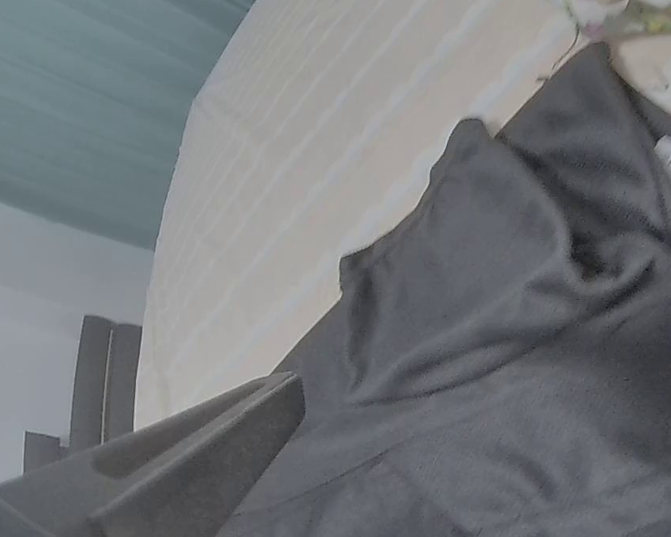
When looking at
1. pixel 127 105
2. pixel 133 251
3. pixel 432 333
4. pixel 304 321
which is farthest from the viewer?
pixel 133 251

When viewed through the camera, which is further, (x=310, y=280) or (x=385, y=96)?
(x=310, y=280)

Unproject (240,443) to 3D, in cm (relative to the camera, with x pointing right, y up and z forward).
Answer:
(-2.0, -3.5, 8.6)

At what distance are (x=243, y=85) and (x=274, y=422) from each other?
2.578 feet

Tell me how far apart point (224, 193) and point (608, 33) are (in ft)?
1.87

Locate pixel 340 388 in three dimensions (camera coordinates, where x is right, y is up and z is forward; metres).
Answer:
(0.001, -0.075, 0.266)

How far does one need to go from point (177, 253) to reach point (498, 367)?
767 millimetres

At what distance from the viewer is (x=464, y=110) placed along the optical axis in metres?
0.23

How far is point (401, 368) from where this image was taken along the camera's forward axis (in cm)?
21.1

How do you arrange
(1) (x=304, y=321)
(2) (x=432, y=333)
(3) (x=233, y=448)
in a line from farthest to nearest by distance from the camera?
(1) (x=304, y=321)
(2) (x=432, y=333)
(3) (x=233, y=448)

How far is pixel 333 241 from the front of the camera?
323 mm

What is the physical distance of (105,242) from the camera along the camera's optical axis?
94.32 inches

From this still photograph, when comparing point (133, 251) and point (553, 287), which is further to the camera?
point (133, 251)

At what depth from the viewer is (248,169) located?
21.93 inches

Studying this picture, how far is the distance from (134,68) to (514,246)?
1.85 m

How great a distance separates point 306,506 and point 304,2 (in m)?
0.67

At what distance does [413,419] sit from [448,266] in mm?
80

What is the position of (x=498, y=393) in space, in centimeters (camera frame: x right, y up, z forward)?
(6.5, -5.5, 16.5)

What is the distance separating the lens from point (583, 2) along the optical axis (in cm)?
11.9

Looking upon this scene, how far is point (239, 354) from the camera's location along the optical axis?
1.440 ft

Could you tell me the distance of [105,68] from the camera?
5.103 feet

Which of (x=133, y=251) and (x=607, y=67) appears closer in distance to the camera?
(x=607, y=67)

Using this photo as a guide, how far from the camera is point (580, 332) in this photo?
142mm
